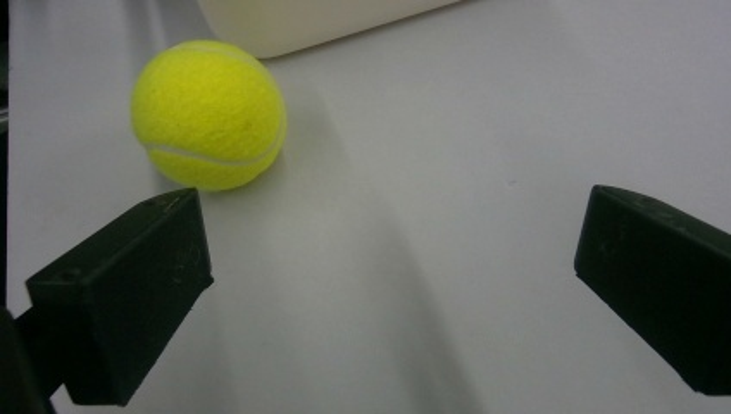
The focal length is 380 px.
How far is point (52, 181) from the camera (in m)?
0.202
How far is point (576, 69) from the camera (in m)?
0.235
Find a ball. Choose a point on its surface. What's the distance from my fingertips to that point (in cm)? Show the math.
Where the fingertips would meet: at (394, 228), depth ≈ 11.2 cm
Ball: at (209, 112), depth ≈ 14.8 cm
Ahead = object depth - fingertip depth = 14.8 - 11.2 = 3.6 cm
Right of the fingertips ≈ -7.0 cm
Down from the fingertips ≈ -4.4 cm
Total distance = √(ahead² + right² + down²) = √(3.6² + (-7.0)² + (-4.4)²) = 9.0 cm
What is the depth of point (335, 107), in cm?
22.3
